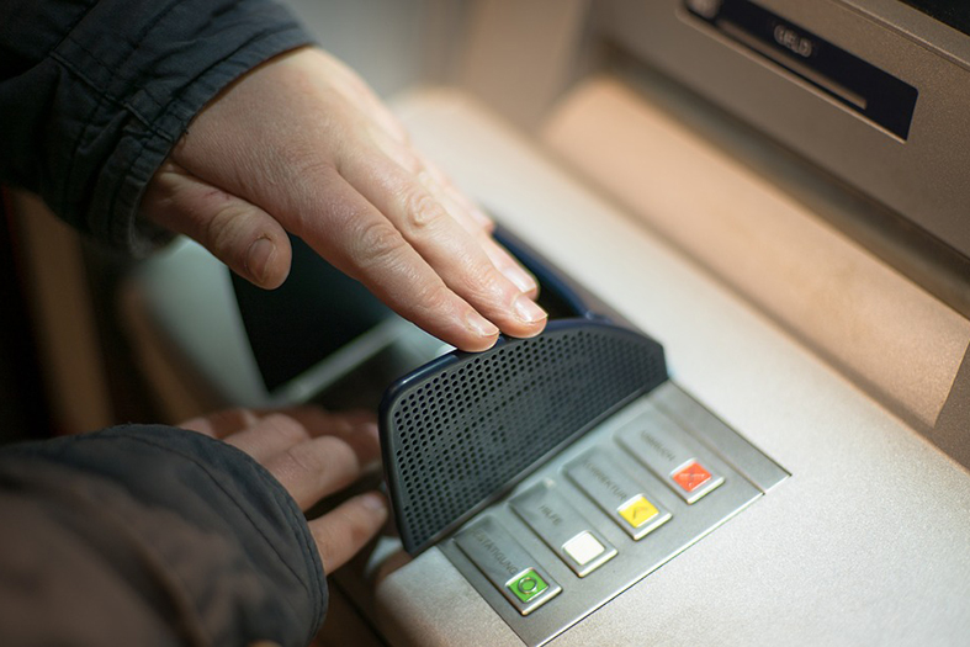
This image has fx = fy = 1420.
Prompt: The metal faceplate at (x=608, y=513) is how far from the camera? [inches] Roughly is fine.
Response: around 19 in

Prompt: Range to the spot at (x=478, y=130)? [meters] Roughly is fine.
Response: around 0.64 m

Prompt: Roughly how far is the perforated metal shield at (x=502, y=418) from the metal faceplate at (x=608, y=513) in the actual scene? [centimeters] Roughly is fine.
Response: around 5 cm

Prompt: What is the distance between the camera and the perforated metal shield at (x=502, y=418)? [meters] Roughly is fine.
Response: around 0.49 m

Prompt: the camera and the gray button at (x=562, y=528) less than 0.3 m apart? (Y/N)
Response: N

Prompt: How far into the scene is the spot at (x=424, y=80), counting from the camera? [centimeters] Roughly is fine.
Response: around 67 cm

